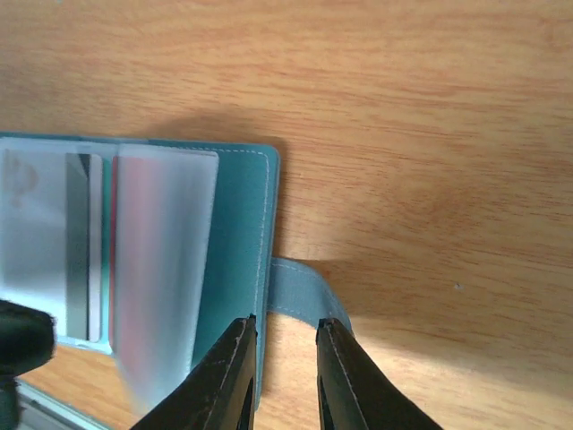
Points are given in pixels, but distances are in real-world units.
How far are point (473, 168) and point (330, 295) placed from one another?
0.209 ft

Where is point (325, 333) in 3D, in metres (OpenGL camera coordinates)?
(0.010, -0.029, -0.084)

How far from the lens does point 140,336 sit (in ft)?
0.439

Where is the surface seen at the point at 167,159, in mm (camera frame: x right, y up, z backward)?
(-39, 18, -119)

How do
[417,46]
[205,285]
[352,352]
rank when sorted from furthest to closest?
[205,285]
[417,46]
[352,352]

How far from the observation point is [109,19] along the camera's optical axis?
15.4 centimetres

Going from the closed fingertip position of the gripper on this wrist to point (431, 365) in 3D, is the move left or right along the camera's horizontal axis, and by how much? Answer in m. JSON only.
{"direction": "right", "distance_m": 0.050}

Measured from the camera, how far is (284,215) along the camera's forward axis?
0.133 meters

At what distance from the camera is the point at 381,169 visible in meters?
0.119

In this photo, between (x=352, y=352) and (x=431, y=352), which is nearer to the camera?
(x=352, y=352)

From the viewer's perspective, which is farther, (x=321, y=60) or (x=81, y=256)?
(x=81, y=256)

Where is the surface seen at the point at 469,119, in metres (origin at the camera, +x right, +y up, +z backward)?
(0.058, 0.029, -0.109)

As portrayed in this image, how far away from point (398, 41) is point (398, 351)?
10.5 cm

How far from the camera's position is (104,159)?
0.485ft

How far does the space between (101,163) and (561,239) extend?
16.8 centimetres

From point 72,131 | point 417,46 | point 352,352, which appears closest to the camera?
point 352,352

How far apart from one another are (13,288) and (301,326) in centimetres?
14.1

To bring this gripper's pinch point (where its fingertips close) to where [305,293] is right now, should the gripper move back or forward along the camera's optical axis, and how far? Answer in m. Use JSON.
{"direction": "forward", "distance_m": 0.036}

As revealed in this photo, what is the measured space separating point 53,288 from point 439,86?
0.590 feet

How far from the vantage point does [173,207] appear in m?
0.121

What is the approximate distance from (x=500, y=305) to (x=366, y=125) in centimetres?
7.2

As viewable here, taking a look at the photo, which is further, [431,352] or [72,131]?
[72,131]

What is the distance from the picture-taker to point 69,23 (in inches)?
6.37

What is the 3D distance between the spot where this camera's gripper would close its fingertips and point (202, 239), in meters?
0.047

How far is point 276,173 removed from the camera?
12.9 cm

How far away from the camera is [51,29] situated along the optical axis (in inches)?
6.53

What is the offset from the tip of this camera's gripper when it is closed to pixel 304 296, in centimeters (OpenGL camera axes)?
(0.7, 0.3, -3.6)
